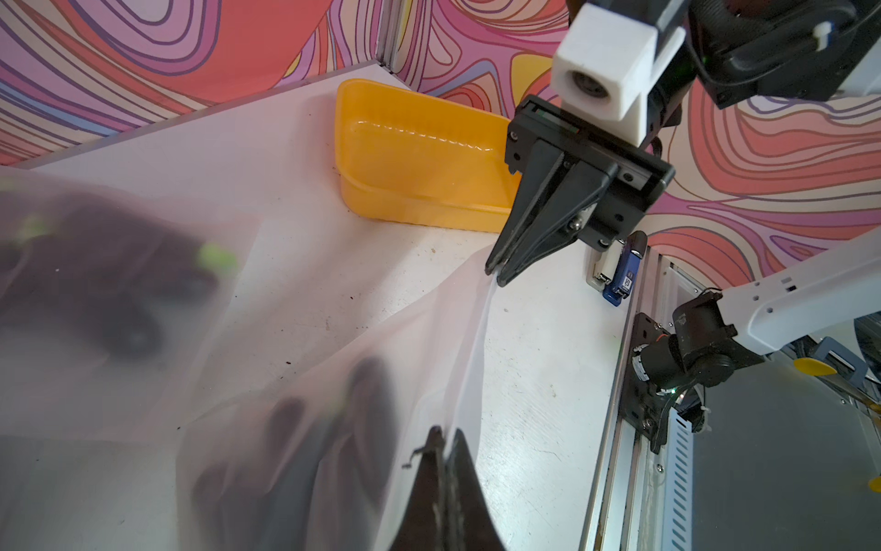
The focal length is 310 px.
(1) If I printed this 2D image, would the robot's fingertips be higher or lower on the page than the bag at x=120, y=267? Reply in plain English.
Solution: The robot's fingertips are lower in the 2D image.
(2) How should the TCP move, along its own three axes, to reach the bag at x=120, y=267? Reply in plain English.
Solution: The gripper should go 32.7 cm left, 5.0 cm down and 21.8 cm forward.
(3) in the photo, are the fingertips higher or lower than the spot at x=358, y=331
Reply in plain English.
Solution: The fingertips are lower in the photo.
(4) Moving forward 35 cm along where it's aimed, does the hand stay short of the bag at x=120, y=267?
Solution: no
